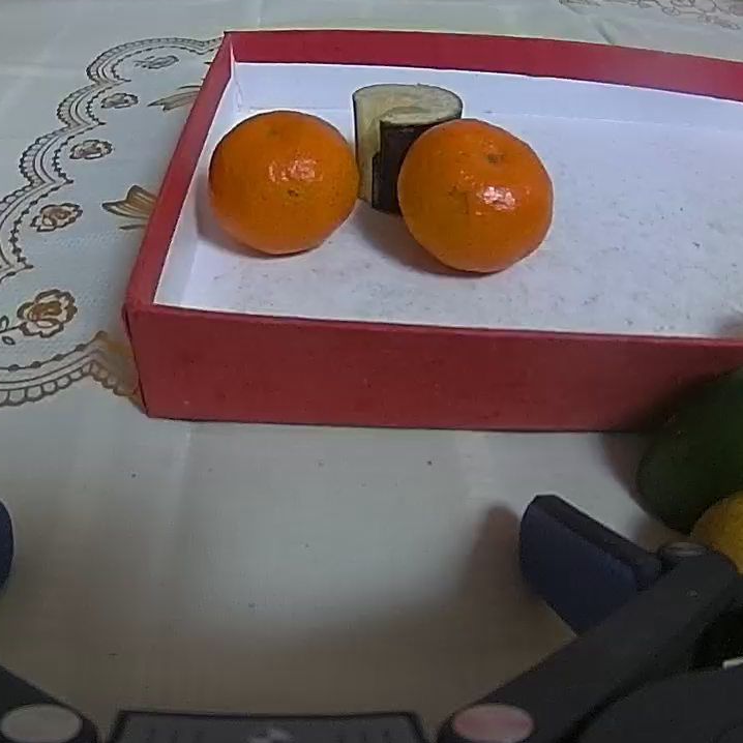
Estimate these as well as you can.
<question>How far should the dark green fruit near 723,443 move left/right, up/down and forward/back, in the camera's frame, to reach where the orange near 280,176 is?</question>
<answer>3.6 in to the left, 2.6 in up, 3.0 in forward</answer>
<question>Given that the tray near 712,185 won't move, must the orange near 280,176 go left or right to reach it?</question>
<answer>right</answer>
<question>The tray near 712,185 stays put while the dark green fruit near 723,443 is moved to it. Is that move closer to the camera or farther from the camera?</question>
<answer>farther</answer>
<question>The orange near 280,176 wider than 4 in?</question>
<answer>no</answer>
<question>To put the dark green fruit near 723,443 at the tray near 712,185, which way in the frame must it move? Answer with up or down.</question>
<answer>up</answer>
